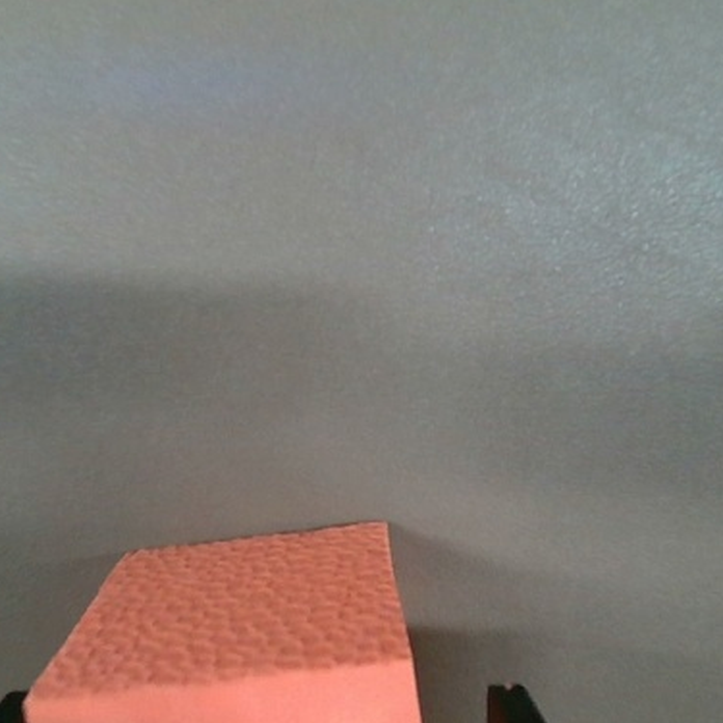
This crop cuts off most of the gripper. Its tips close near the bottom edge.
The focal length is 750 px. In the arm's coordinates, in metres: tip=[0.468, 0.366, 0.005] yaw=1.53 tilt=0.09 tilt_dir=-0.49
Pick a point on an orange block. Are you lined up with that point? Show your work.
Orange block: pixel (240, 704)
Spot straight below the gripper: (269, 696)
Offset right in the image ~ 0.001 m
Offset up in the image ~ 0.029 m
Image right, in the arm's axes = (cos(yaw), sin(yaw)) = (cos(1.53), sin(1.53)) = (0.041, 0.999)
Image up, in the arm's axes = (-sin(yaw), cos(yaw)) = (-0.999, 0.041)
Move = offset right * image right + offset up * image up = 0.001 * (0.041, 0.999) + 0.029 * (-0.999, 0.041) = (-0.029, 0.002) m
Target = tip + move = (0.468, 0.366) + (-0.029, 0.002) = (0.439, 0.368) m
Distance to move = sqrt((-0.029)**2 + 0.002**2) = 0.029 m
Lined up (within 0.02 m)? 0.029 >= 0.02, so no
